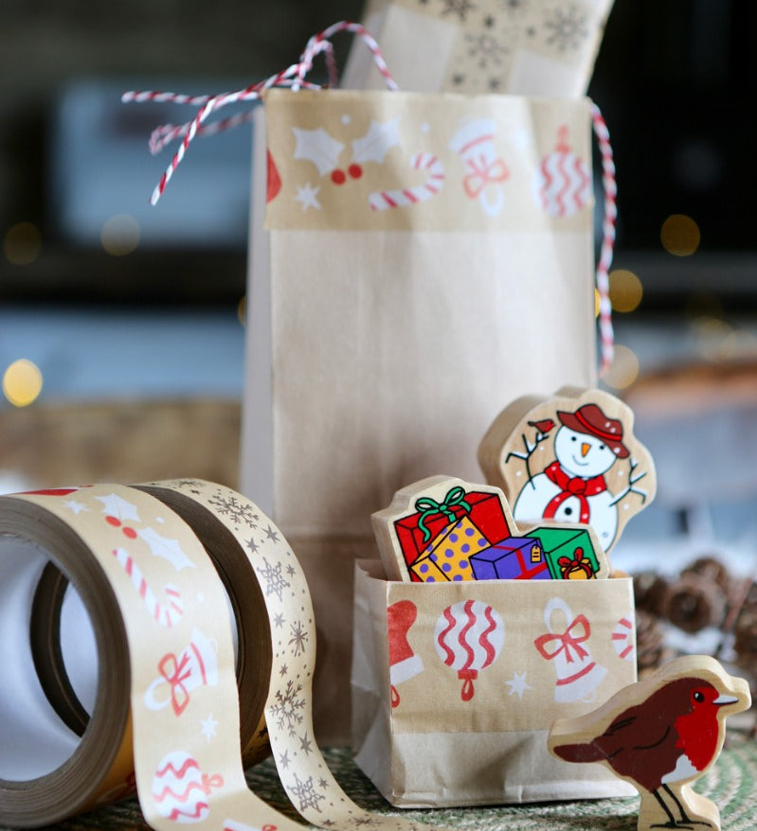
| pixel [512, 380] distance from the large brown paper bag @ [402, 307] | 4.9 centimetres |
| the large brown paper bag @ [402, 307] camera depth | 57.3 centimetres |
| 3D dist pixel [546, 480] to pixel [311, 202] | 13.0 centimetres |
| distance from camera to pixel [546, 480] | 53.7 centimetres |
